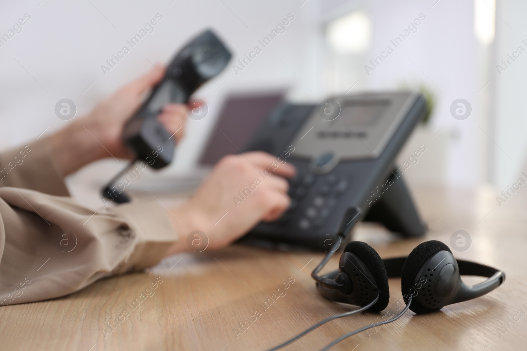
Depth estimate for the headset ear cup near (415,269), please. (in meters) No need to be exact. Approx. 0.47 m
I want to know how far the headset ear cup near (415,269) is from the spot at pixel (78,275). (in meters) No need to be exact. Approx. 0.29 m
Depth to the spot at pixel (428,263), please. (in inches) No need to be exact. Approx. 18 in
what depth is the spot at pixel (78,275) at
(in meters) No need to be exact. Approx. 0.51 m
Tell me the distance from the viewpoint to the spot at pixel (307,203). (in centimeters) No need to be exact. Approx. 68 cm
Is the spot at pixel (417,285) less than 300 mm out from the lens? No
